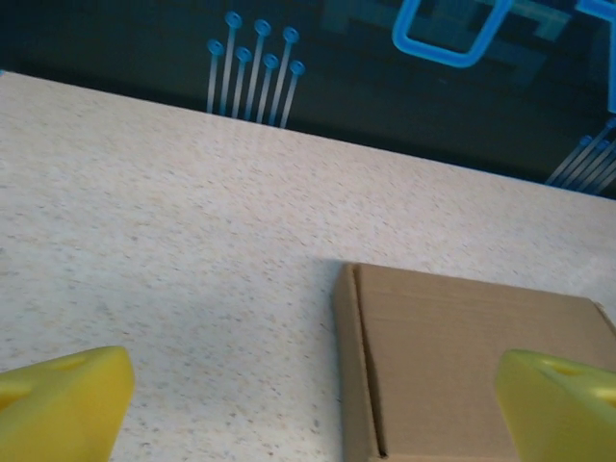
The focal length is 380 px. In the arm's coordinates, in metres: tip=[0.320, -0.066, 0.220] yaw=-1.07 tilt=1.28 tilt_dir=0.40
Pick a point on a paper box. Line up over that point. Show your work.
Paper box: pixel (472, 366)
Going straight down, the gripper lands: below the picture
Gap right in the picture ≈ 0.176 m
Gap up in the picture ≈ 0.093 m
Picture right, in the arm's axes = (cos(yaw), sin(yaw)) = (cos(-1.07), sin(-1.07)) = (0.480, -0.877)
Picture up, in the arm's axes = (-sin(yaw), cos(yaw)) = (0.877, 0.480)
Move = gap right × picture right + gap up × picture up = 0.176 × (0.480, -0.877) + 0.093 × (0.877, 0.480) = (0.166, -0.110) m
New position = tip + move = (0.320, -0.066) + (0.166, -0.110) = (0.486, -0.176) m
Distance to move = √(0.166² + (-0.110)²) = 0.199 m
Lined up before the move (within 0.02 m)? 0.199 ≥ 0.02, so no
